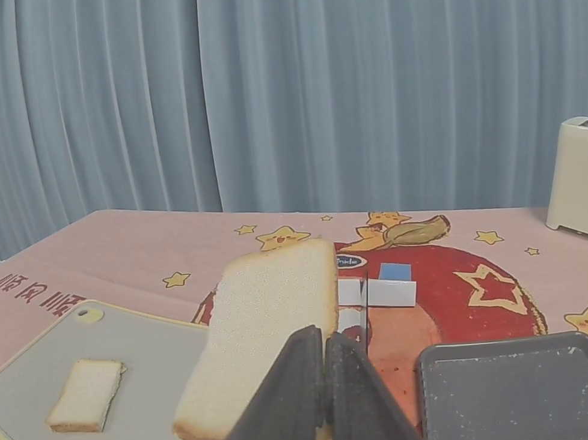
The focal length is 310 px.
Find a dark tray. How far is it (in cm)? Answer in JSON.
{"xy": [509, 401], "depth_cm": 17.7}
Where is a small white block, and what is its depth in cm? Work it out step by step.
Pixel: (381, 292)
Edge pixels: (367, 292), (415, 294)
Span in pixels = sqrt((415 - 367)^2 + (294 - 292)^2) = 48 px
Actual span ≈ 4.9 cm
Depth = focal length * actual span / span in pixels = 310 * 4.9 / 48 = 31.6 cm
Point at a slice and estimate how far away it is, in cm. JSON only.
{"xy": [269, 295], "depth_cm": 11.0}
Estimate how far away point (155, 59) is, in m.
1.05
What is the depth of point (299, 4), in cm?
93.7
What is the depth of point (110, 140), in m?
1.24
